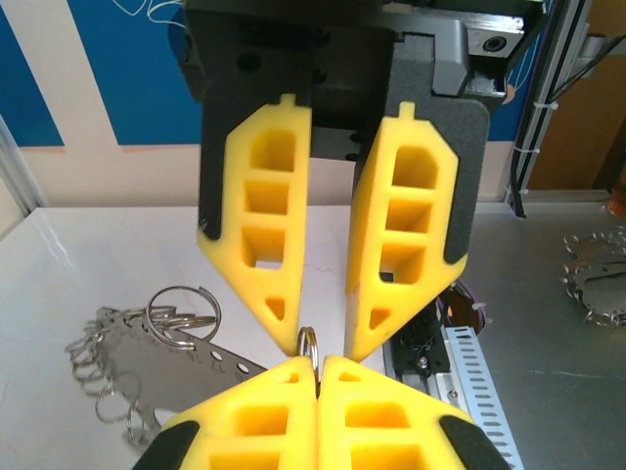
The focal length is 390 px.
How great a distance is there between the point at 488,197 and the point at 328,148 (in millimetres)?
737

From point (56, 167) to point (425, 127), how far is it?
910 mm

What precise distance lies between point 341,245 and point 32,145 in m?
0.653

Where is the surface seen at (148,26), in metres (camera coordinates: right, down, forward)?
(-0.274, -0.343, 0.630)

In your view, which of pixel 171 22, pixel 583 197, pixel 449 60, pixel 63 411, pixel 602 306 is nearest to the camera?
pixel 449 60

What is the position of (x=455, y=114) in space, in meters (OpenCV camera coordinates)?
(0.034, -0.029, 0.093)

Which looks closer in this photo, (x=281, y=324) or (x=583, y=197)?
(x=281, y=324)

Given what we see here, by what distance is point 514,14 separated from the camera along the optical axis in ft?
0.334

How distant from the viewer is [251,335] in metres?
0.540

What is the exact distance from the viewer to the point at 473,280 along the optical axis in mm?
610

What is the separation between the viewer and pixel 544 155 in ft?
2.734

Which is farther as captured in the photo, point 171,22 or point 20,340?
point 171,22

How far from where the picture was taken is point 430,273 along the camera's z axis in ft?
0.312

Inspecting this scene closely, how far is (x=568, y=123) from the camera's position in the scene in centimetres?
86.4

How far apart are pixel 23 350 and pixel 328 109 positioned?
2.005ft

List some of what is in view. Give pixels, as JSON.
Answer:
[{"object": "keyring", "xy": [308, 343]}]

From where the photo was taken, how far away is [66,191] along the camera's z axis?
830 millimetres

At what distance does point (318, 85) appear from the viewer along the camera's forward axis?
0.109 m
